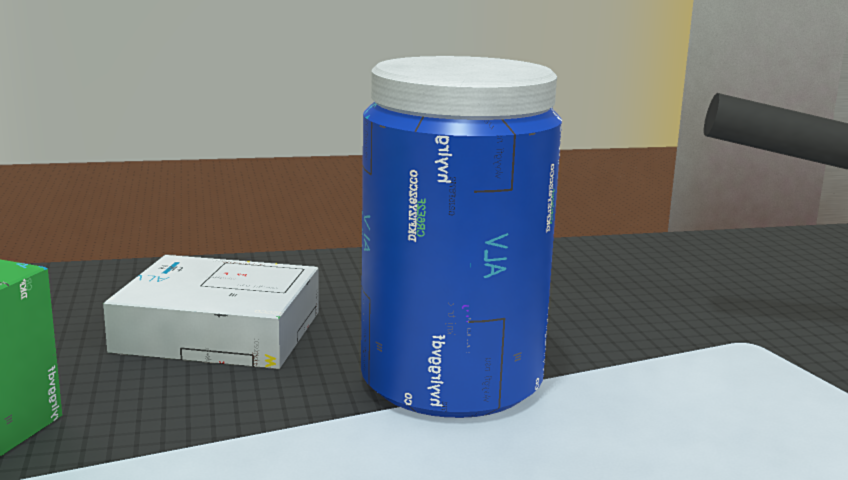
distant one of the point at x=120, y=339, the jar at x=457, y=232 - the point at x=120, y=339
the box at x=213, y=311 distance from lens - 447 millimetres
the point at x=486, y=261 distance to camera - 384 millimetres
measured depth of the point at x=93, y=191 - 4058 millimetres
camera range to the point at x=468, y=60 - 422 millimetres
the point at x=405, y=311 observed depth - 396 millimetres
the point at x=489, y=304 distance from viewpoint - 390 millimetres
